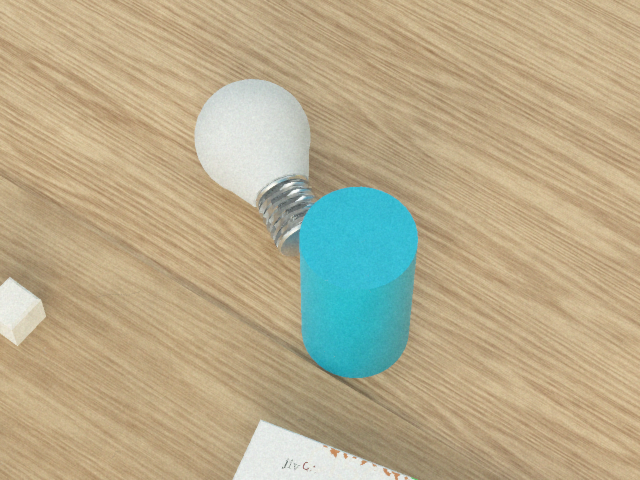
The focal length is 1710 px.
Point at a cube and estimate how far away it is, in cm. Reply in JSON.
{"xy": [18, 311], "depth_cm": 71.5}
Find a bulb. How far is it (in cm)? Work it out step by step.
Pixel: (260, 154)
Edge pixels: (235, 193), (309, 126)
Size in pixels = sqrt((309 - 235)^2 + (193 - 126)^2) = 100 px
Actual size ≈ 4.4 cm
Depth = focal length * actual size / size in pixels = 1710 * 4.4 / 100 = 75.2 cm
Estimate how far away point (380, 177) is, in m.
0.771
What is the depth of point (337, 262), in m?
0.659
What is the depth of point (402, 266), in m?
0.658
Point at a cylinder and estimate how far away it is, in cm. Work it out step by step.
Pixel: (357, 280)
Edge pixels: (300, 282), (413, 282)
Size in pixels = 413 - 300 = 113 px
Actual size ≈ 4.5 cm
Depth = focal length * actual size / size in pixels = 1710 * 4.5 / 113 = 68.1 cm
